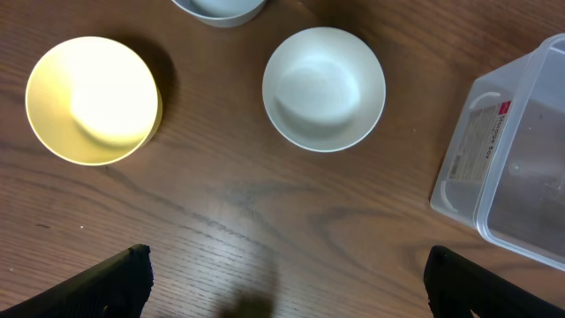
**Along the approach vector, what's the offset from the TCP to the yellow bowl at (x=93, y=98)?**
~23.0 cm

**Estimate the distance from the camera to the white bowl at (x=324, y=93).**
~31.9 cm

**State whether the white bowl at (x=324, y=93) appears left or right of the gripper.**
right

